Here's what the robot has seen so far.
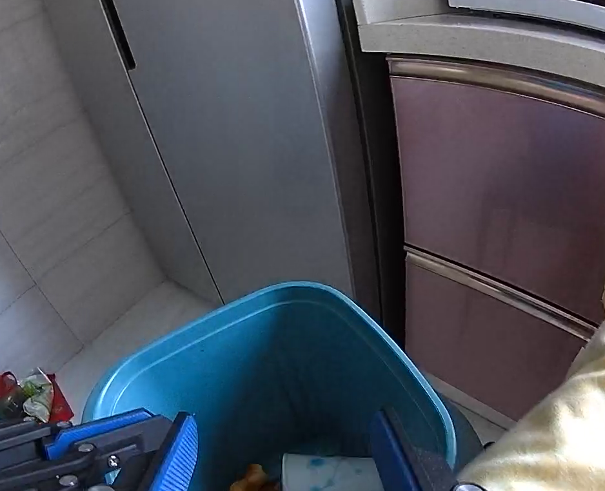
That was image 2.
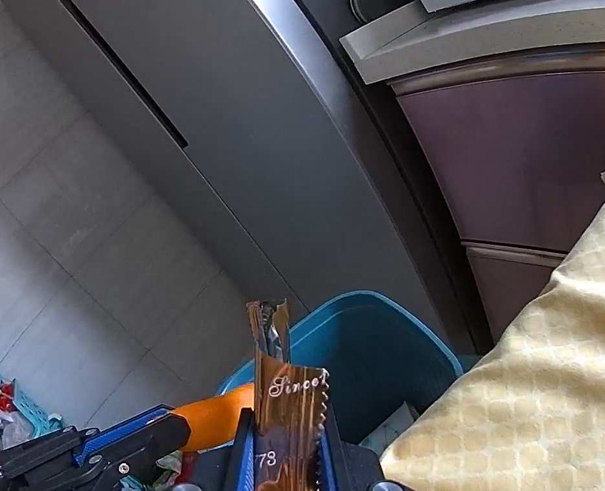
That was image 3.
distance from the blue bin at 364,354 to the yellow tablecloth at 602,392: 26.6 cm.
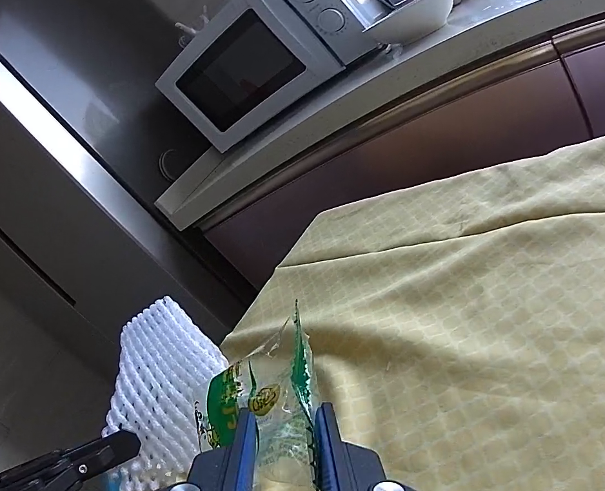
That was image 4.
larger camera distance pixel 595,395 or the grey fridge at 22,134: The grey fridge at 22,134.
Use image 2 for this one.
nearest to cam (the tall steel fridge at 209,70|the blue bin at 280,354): The blue bin.
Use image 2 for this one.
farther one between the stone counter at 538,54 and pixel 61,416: Pixel 61,416.
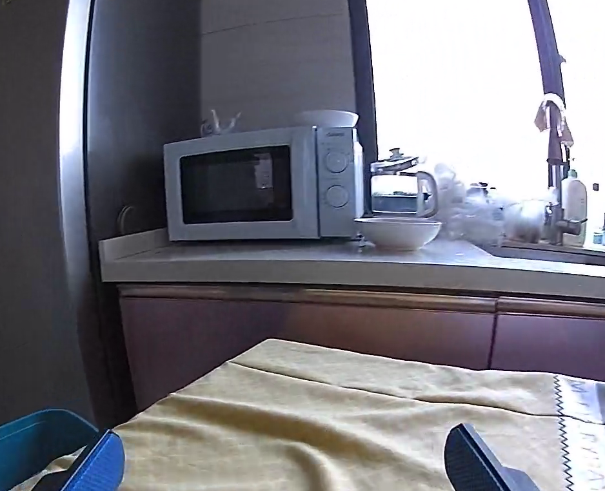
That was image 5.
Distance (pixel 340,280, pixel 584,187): 92.7 cm.
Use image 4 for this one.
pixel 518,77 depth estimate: 42.0 cm.
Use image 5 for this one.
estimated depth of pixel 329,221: 84.8 cm.
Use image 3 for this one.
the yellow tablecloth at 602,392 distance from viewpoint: 12.0 cm.
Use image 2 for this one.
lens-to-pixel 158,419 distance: 16.4 cm.
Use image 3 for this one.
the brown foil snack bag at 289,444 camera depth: 9.3 cm.
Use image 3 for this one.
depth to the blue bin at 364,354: 37.3 cm.
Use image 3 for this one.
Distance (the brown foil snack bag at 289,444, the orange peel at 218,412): 10.6 cm.
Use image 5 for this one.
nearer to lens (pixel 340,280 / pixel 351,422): Pixel 351,422.
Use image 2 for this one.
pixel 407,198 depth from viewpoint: 62.3 cm.
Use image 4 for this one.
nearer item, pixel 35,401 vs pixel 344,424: Pixel 344,424.
